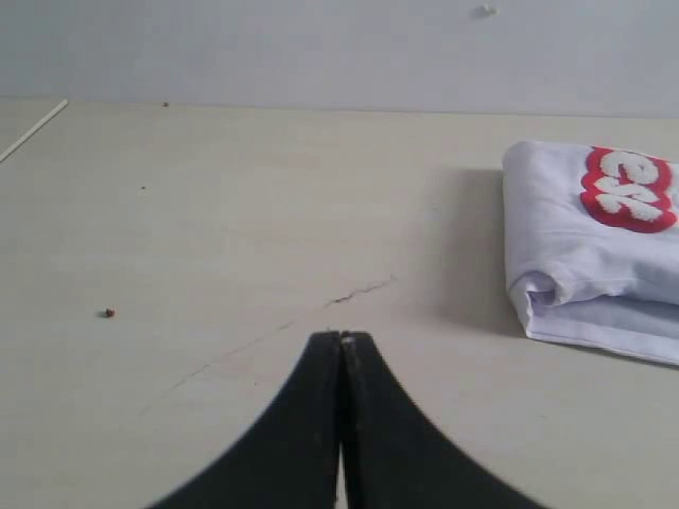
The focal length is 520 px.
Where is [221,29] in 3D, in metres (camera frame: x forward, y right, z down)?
(0.610, -0.135, -0.235)

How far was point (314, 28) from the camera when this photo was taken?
60.6 centimetres

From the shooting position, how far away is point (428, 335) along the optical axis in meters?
0.359

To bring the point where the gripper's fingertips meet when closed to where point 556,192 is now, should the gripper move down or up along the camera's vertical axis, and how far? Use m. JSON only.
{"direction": "up", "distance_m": 0.063}

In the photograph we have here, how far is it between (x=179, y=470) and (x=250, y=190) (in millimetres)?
285

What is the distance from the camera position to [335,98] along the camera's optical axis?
662 millimetres

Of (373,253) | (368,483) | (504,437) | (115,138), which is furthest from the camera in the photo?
(115,138)

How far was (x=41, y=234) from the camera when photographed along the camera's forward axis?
44.4 cm

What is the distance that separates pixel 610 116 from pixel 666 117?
0.071m

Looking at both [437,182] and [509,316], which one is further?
[437,182]

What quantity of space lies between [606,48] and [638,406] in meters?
0.453

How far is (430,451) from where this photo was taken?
0.072 m

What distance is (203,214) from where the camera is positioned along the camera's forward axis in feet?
1.556

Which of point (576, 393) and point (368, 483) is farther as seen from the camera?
point (576, 393)

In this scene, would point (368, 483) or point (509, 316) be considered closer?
point (368, 483)

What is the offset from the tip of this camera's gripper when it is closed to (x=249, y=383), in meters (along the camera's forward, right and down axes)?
(0.205, -0.056, 0.062)

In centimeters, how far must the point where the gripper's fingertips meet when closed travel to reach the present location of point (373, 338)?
24.0

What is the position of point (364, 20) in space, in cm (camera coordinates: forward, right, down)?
(59.9, 3.1, -24.0)

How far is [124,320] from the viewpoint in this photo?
1.201 ft

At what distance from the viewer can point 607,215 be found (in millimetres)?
395

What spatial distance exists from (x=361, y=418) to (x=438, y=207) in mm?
424

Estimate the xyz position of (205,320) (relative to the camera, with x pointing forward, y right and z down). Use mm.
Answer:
(367, -93, 63)

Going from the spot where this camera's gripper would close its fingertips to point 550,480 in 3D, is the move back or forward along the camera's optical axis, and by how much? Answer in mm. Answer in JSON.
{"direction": "forward", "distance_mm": 158}

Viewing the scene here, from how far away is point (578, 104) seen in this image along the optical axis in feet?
2.164

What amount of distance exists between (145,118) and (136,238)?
0.835ft

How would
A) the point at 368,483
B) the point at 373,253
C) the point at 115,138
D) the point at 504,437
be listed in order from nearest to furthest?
1. the point at 368,483
2. the point at 504,437
3. the point at 373,253
4. the point at 115,138

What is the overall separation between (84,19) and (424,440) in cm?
67.2
